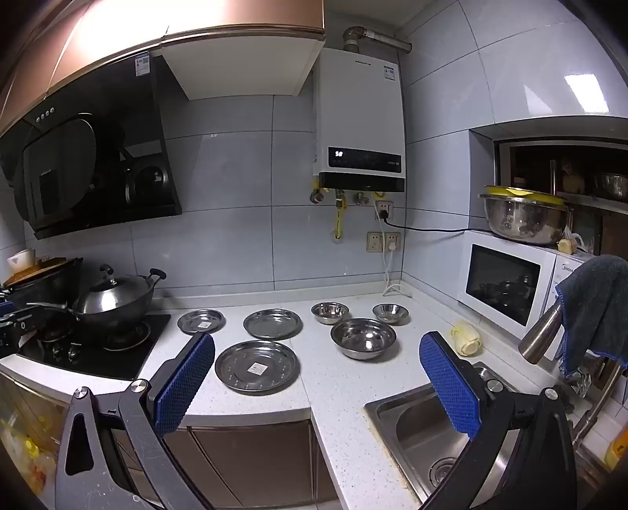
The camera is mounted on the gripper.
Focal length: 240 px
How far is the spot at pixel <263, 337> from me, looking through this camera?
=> 28.0 inches.
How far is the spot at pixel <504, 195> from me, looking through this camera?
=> 18.2 inches.
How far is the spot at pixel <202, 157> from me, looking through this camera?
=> 31.1 inches.
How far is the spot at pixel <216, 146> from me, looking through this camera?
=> 31.2 inches.
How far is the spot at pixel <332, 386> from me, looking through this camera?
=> 20.5 inches.
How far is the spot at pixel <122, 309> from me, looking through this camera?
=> 20.4 inches.
